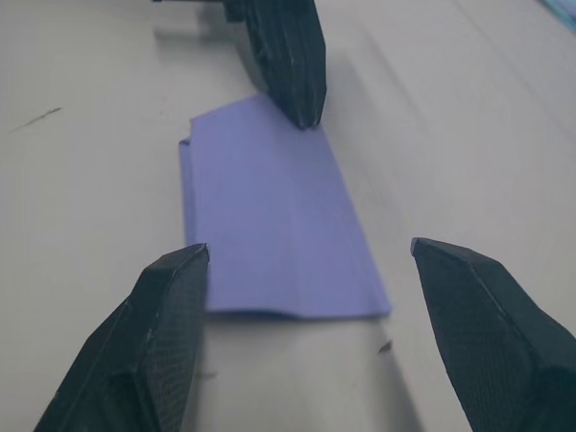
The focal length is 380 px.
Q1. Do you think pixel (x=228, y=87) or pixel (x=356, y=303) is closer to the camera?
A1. pixel (x=356, y=303)

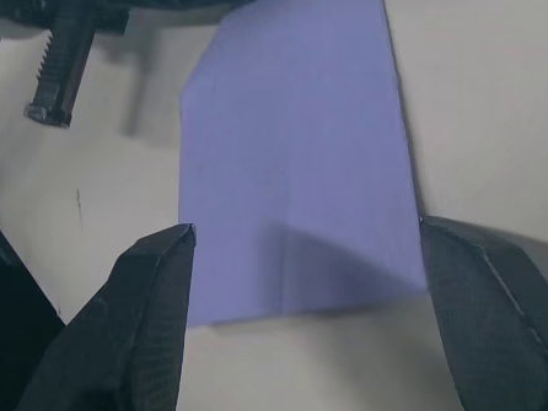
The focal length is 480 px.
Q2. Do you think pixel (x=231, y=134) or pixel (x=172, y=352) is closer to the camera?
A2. pixel (x=172, y=352)

